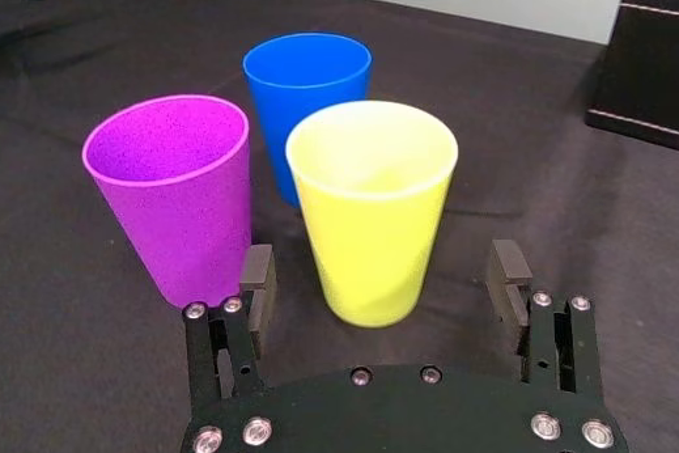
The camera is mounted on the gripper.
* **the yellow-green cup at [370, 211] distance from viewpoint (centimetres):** 17
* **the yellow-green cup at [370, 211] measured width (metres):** 0.05
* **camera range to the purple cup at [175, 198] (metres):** 0.18
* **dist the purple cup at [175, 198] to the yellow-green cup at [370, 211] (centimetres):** 7
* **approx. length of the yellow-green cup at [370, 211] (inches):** 4
